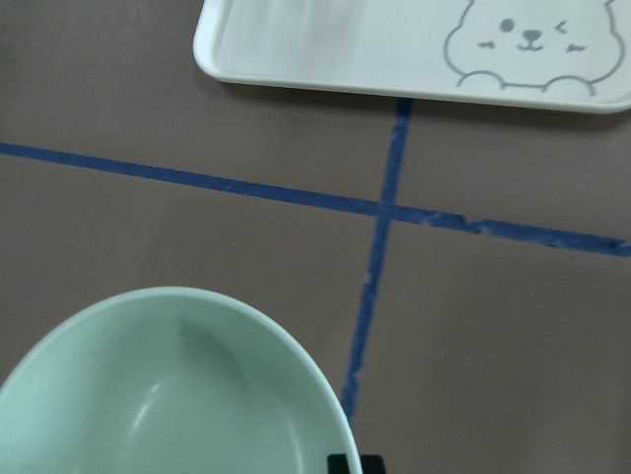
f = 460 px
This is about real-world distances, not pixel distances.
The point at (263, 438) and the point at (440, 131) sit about 20.9 cm from each other.
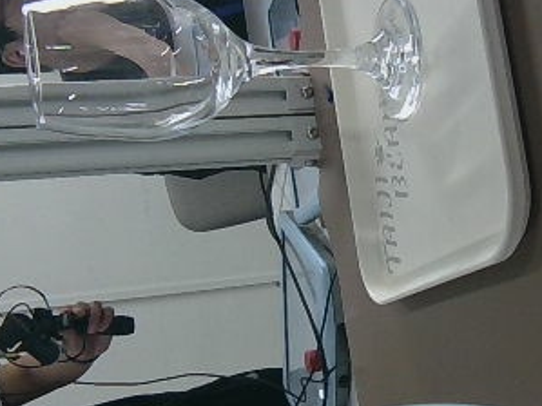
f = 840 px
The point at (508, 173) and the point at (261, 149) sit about 32.0 cm from each other.
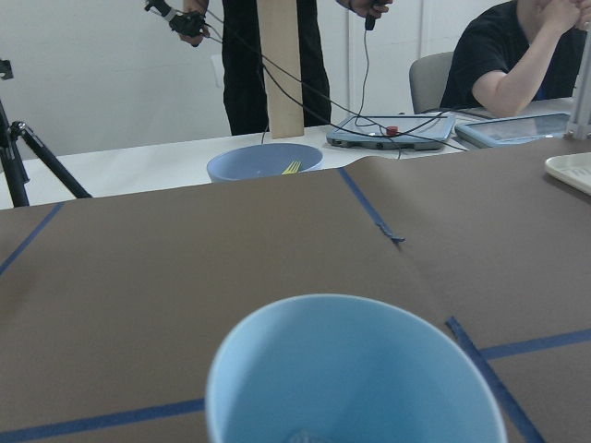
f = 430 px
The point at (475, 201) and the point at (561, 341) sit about 23.4 cm from each other.
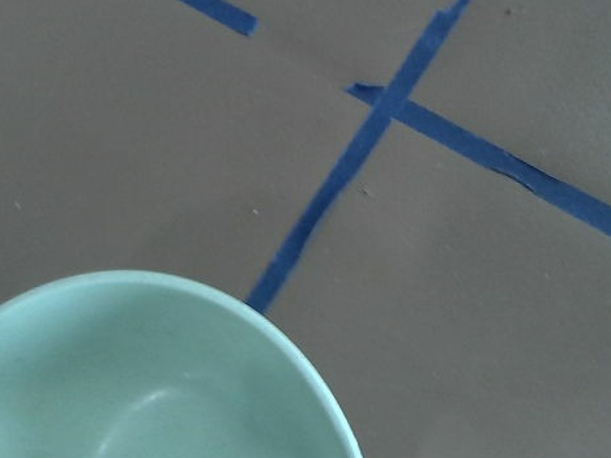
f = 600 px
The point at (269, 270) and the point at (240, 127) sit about 6.4 cm from each other.
